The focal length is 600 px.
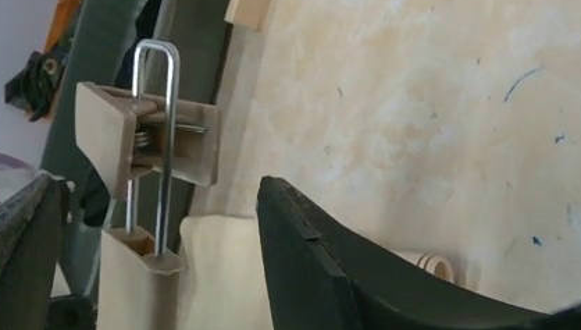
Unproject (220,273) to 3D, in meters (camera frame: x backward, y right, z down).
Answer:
(-0.375, -0.044, 0.066)

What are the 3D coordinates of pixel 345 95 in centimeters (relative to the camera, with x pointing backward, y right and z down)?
(-32.0, 2.7, -3.6)

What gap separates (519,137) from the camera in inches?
9.25

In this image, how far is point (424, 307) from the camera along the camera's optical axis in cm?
7.6

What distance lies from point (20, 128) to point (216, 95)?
0.509 m

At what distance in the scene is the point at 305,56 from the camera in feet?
1.176

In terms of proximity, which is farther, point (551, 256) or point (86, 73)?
point (86, 73)

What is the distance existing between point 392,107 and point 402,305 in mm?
221

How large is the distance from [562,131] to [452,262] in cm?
6.2

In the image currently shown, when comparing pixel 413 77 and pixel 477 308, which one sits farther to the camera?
pixel 413 77

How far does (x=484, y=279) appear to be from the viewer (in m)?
0.234

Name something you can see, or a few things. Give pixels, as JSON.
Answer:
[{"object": "bin", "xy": [141, 3]}]

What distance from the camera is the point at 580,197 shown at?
213mm

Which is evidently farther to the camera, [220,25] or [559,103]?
[220,25]

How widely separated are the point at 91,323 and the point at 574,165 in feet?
0.628

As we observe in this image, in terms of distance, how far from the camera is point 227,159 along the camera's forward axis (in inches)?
15.86

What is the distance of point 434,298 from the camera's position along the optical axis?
8.1 cm

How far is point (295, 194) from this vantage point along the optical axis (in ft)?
0.425
